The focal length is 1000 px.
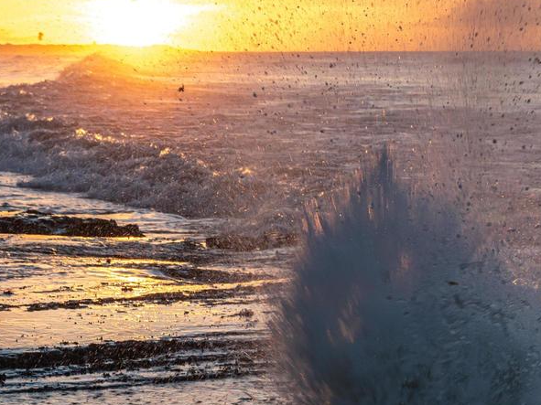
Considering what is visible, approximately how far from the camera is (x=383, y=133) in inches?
1117

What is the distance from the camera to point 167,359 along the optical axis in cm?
735

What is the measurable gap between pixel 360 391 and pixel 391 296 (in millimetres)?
529

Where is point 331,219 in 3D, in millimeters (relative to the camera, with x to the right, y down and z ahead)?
(362, 100, 5909)

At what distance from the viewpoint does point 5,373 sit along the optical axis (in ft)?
22.9

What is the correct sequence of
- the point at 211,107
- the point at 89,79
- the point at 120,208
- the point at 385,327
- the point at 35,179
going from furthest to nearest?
the point at 89,79
the point at 211,107
the point at 35,179
the point at 120,208
the point at 385,327

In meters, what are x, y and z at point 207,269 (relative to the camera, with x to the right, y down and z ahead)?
(-0.69, 0.72, 11.13)

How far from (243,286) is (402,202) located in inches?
175

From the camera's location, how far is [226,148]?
76.8 feet

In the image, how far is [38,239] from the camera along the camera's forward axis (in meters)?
12.7

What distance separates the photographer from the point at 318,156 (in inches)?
857

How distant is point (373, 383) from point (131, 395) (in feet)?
6.01

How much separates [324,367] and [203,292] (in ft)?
14.5

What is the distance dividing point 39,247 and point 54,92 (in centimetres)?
3358

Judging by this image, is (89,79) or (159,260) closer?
(159,260)

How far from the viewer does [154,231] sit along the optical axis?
13.9 metres

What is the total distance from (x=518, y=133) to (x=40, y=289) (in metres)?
21.0

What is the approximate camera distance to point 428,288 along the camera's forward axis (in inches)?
217

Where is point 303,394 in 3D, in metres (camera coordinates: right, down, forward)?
(0.19, 1.05, 5.62)

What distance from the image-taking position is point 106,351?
7.54 m

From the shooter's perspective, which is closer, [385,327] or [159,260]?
[385,327]

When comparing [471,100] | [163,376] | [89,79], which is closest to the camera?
[163,376]
